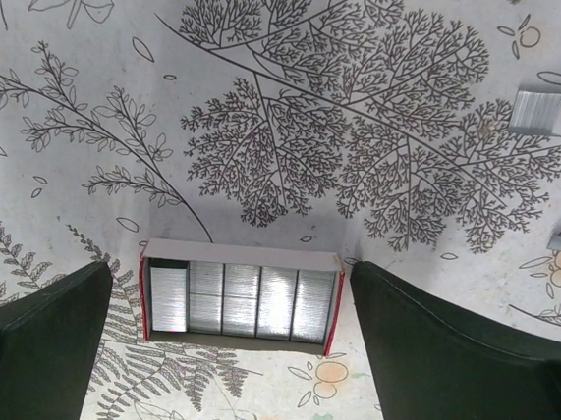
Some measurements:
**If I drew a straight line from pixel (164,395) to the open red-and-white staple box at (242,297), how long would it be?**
6.6 cm

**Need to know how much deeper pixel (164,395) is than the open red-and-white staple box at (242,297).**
2.6 cm

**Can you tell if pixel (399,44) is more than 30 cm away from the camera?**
no

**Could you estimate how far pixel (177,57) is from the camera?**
12.6 cm

